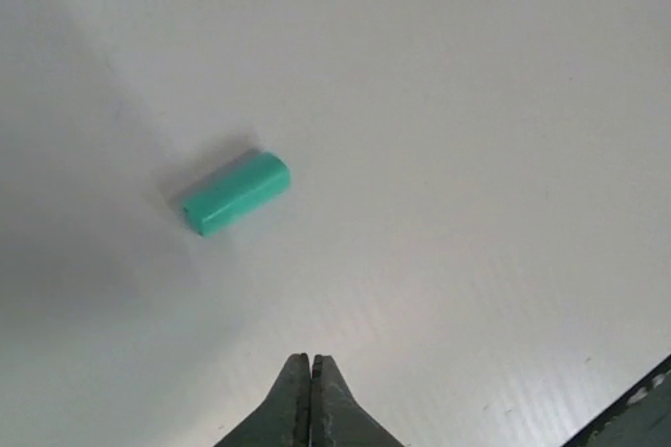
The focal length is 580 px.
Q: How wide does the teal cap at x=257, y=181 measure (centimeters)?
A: 1.3 centimetres.
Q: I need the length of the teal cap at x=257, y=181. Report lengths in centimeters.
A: 3.3 centimetres.
